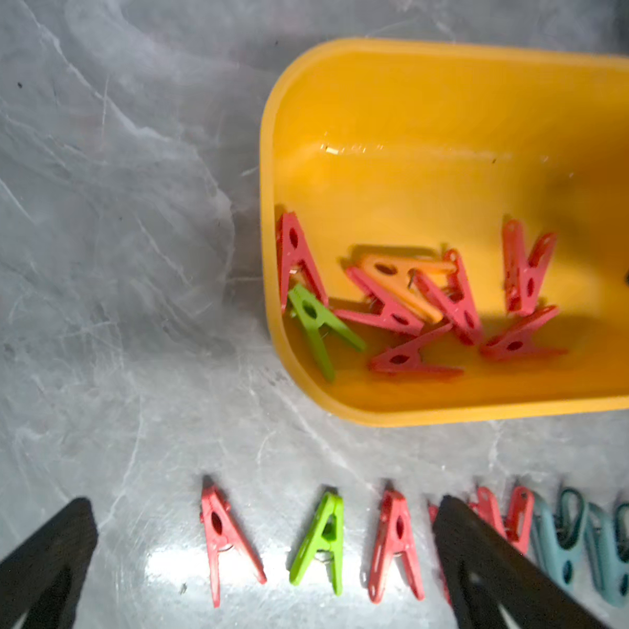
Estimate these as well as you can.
From the camera's viewpoint, on which side of the red clothespin at (223, 535) is the green clothespin at (325, 538) not located: left or right?

left

From the camera's perspective, is 'to the right of the red clothespin at (223, 535)' a wrong description of where the green clothespin at (325, 538) is?

no

